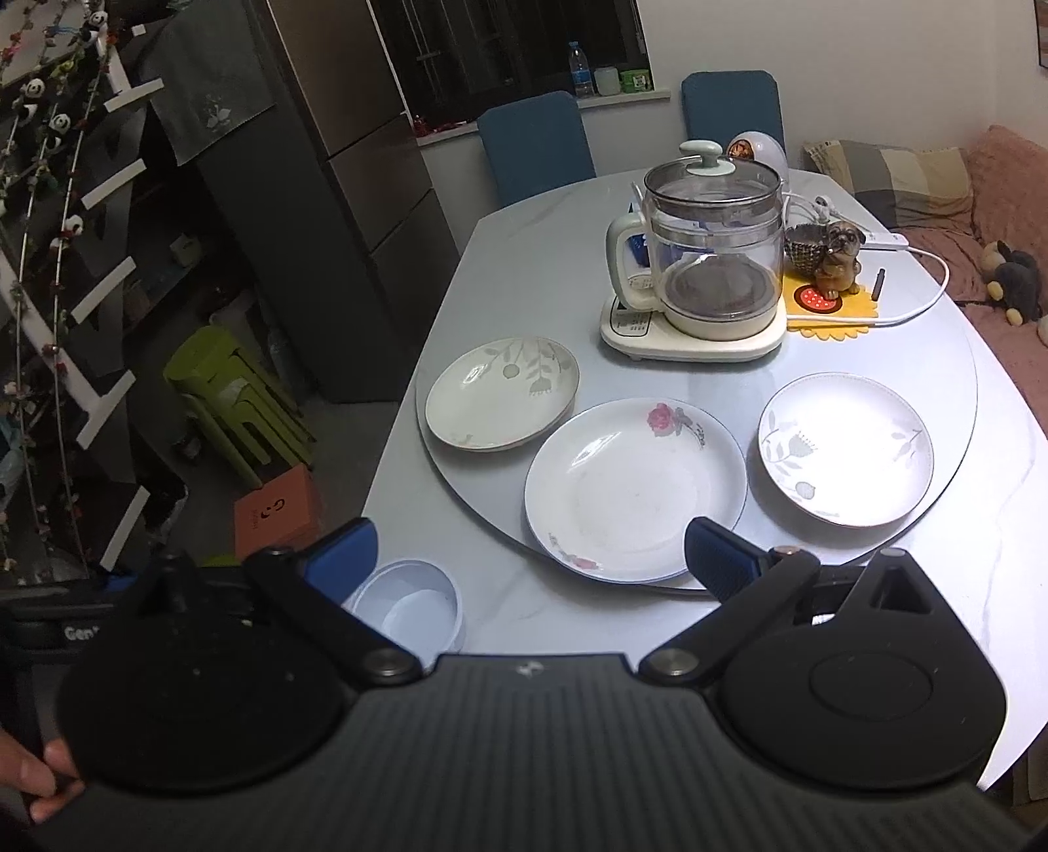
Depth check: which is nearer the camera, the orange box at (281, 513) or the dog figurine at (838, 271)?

the dog figurine

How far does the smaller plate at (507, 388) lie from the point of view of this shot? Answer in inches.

23.8 in

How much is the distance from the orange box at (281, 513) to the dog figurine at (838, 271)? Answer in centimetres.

167.8 cm

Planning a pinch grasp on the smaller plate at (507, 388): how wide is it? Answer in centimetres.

18.5 cm

